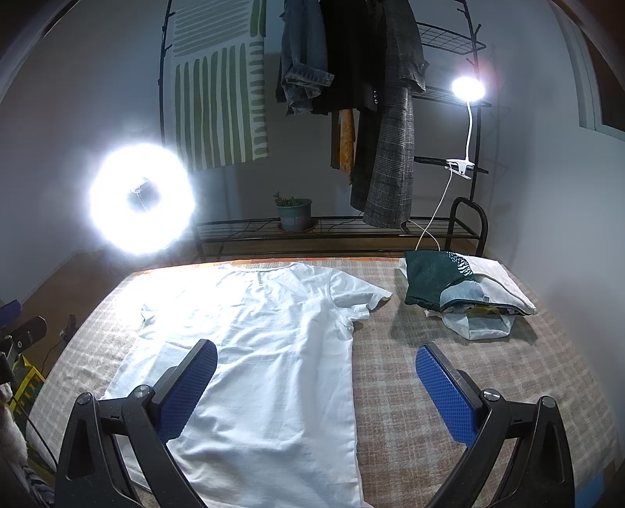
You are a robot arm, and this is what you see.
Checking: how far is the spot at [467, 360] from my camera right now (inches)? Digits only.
12
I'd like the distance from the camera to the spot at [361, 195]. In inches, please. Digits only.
41
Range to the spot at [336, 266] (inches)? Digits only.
22
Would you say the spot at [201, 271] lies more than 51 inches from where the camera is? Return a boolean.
False
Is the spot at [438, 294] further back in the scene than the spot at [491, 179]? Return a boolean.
False
